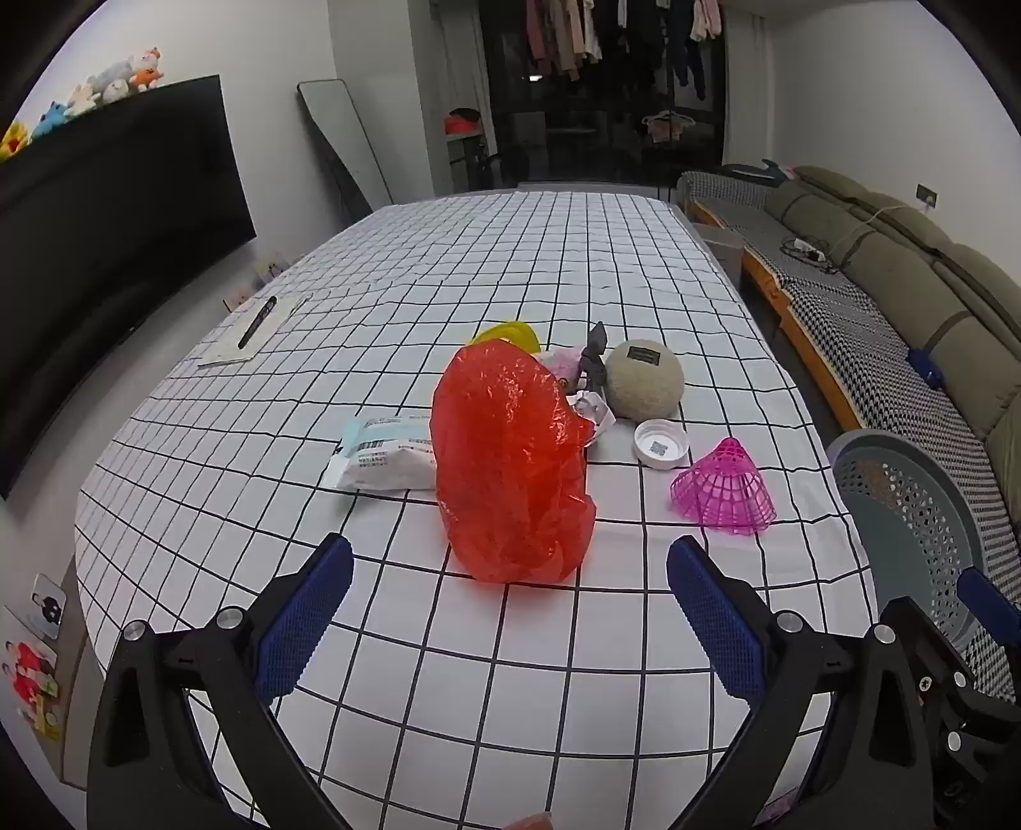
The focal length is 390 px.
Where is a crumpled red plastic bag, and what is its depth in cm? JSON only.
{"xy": [510, 465], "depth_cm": 16.2}
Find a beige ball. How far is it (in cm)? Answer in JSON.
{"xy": [645, 379], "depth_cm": 27.3}
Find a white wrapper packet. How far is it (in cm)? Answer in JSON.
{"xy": [382, 450], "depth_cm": 24.1}
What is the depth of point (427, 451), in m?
0.245
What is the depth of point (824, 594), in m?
0.167
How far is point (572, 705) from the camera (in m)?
0.158
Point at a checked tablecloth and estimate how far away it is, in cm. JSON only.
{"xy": [484, 645], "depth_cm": 18.5}
